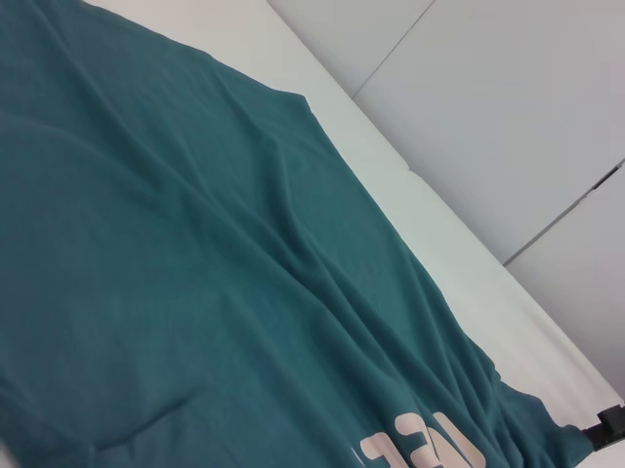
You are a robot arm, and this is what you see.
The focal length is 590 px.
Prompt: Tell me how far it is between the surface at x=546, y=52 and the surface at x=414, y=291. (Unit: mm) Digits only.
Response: 509

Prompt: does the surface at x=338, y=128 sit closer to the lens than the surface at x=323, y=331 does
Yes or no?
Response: No.

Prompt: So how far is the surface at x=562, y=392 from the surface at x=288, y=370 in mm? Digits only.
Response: 427

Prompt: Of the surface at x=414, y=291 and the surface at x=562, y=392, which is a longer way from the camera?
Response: surface at x=562, y=392

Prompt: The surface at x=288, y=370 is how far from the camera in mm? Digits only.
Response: 334

